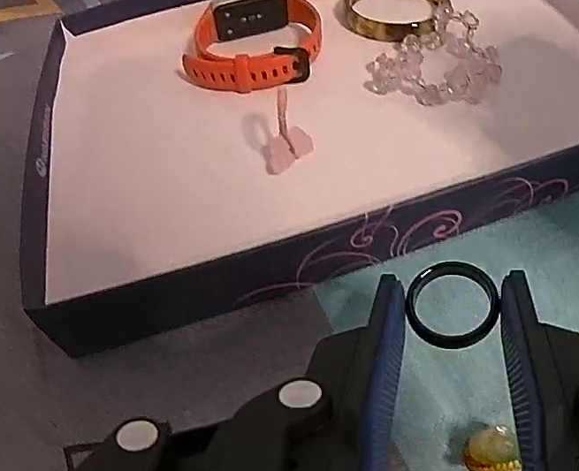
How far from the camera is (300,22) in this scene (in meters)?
0.280

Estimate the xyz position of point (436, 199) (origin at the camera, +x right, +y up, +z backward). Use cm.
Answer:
(4.7, 1.2, -17.1)

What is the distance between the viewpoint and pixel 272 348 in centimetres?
17.9

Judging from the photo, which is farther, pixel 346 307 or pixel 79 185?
pixel 79 185

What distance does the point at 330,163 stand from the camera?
22.3cm

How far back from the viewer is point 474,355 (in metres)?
0.167

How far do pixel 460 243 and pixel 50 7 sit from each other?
12.34 inches

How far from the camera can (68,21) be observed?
0.895 feet

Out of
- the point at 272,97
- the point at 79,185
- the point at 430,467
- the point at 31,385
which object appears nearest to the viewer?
the point at 430,467

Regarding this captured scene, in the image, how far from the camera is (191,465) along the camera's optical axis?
7.9cm

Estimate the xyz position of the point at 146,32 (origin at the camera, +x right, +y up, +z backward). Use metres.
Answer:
(-0.086, 0.109, -0.286)

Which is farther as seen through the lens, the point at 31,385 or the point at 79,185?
the point at 79,185

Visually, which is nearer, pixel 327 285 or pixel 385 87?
pixel 327 285

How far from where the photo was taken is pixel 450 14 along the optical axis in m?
0.256

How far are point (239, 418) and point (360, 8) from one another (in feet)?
0.885

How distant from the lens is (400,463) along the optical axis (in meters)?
0.150

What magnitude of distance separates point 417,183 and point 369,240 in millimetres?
48

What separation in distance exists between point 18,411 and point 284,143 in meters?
0.155

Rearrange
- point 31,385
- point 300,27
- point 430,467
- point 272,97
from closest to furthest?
point 430,467
point 31,385
point 272,97
point 300,27

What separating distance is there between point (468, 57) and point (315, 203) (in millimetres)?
121

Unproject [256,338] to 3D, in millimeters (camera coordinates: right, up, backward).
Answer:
(-12, -35, -182)

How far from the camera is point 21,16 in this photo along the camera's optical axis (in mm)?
329

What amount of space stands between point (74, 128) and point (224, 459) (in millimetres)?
220
